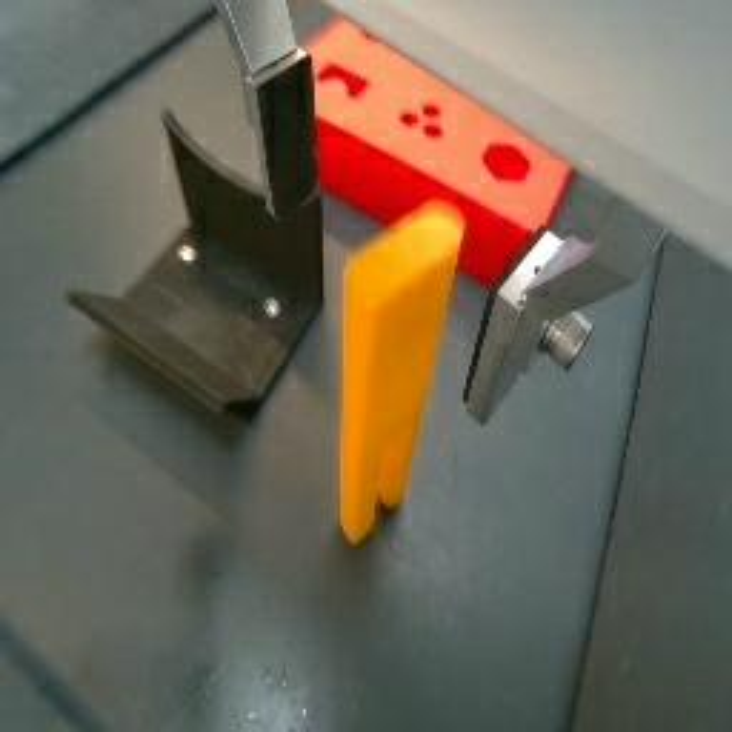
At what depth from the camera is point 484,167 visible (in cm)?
31.7

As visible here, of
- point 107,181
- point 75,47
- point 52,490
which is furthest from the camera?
point 75,47

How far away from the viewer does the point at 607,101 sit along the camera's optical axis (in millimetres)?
64

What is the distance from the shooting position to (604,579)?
0.23 meters

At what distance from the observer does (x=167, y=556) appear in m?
0.24

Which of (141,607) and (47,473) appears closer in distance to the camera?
(141,607)

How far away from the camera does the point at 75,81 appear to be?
0.41 m

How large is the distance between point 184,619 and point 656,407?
286 mm

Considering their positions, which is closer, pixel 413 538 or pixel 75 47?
pixel 413 538

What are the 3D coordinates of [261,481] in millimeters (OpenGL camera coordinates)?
(-56, -51, -260)

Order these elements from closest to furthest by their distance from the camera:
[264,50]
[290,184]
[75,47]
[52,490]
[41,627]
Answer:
1. [264,50]
2. [290,184]
3. [41,627]
4. [52,490]
5. [75,47]

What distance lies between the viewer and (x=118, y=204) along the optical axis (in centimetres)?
36.0

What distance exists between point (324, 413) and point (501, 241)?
150 mm

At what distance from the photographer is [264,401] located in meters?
0.28

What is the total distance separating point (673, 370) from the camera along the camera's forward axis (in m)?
0.28

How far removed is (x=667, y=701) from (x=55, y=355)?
14.35 inches

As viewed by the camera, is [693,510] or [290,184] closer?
[290,184]

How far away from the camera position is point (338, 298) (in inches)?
12.79

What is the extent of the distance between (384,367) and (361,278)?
0.106ft

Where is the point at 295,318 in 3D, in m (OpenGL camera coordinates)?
(-0.042, 0.024, -0.306)

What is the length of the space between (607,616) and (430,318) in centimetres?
15.6

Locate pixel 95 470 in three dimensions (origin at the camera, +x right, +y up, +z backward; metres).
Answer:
(-0.153, -0.046, -0.259)

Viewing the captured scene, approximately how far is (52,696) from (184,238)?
0.746 ft
